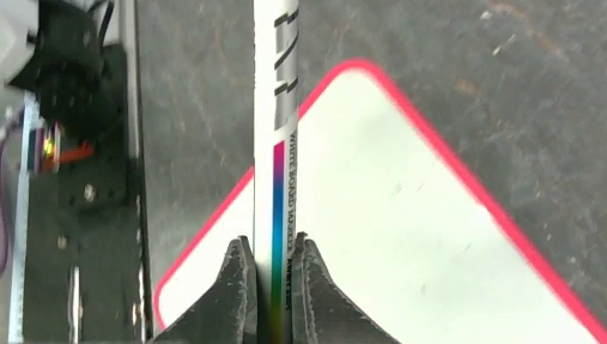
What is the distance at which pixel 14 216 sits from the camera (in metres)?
0.503

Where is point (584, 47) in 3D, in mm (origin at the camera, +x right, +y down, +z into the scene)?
(285, -126, 539)

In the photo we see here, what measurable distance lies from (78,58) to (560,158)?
0.437 meters

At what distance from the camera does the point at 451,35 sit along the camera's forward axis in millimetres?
558

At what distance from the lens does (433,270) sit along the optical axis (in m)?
0.277

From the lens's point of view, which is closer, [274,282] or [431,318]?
[274,282]

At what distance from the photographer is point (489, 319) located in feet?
0.853

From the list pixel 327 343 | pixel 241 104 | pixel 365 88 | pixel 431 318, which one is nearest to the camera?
pixel 327 343

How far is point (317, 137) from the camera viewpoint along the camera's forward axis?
32.2 cm

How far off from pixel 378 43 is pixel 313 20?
0.259 ft

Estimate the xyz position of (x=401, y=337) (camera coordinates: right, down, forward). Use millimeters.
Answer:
(55, 93, 290)

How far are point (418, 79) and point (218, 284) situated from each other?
1.543ft

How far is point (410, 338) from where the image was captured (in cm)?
28.7

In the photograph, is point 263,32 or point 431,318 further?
point 431,318

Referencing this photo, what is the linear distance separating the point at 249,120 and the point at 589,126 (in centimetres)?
32.9

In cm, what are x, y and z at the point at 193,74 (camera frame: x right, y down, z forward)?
(-12.0, -10.5, 56.4)

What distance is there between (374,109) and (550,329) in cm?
14.3

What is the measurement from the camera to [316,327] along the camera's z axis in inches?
3.23

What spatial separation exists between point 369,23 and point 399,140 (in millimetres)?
321

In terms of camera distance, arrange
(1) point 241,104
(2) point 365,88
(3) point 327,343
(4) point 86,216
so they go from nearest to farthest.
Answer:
(3) point 327,343
(2) point 365,88
(4) point 86,216
(1) point 241,104

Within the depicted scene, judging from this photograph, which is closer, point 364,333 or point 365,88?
point 364,333

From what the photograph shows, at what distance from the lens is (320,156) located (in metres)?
0.322

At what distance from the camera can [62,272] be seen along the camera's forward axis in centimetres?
47.3
